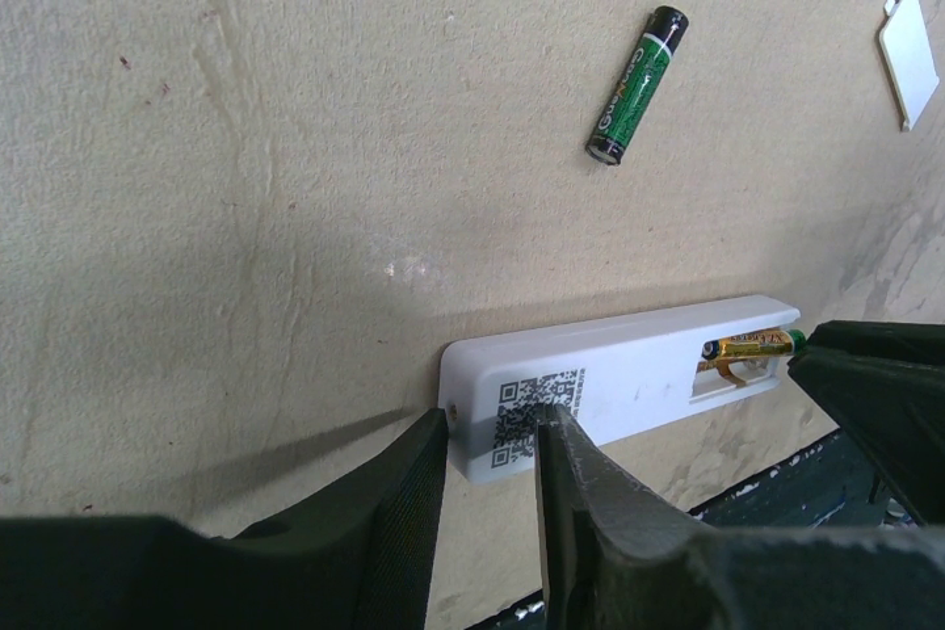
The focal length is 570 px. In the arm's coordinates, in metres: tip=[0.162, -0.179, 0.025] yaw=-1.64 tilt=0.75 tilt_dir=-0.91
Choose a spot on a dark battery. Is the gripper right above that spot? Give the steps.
Dark battery: at (645, 78)
Going straight down, the gripper lands at: (498, 412)
Gap right in the image ≈ 0.050 m
Gap up in the image ≈ 0.083 m
Image right, in the arm's axes = (cos(yaw), sin(yaw)) = (cos(-1.64), sin(-1.64)) = (-0.069, -0.998)
Image up, in the arm's axes = (-sin(yaw), cos(yaw)) = (0.998, -0.069)
Move = gap right * image right + gap up * image up = 0.050 * (-0.069, -0.998) + 0.083 * (0.998, -0.069) = (0.079, -0.056) m
New position = tip + move = (0.162, -0.179) + (0.079, -0.056) = (0.241, -0.235) m
Distance to move = sqrt(0.079^2 + (-0.056)^2) = 0.097 m
Lined up (within 0.02 m)? 0.097 >= 0.02, so no
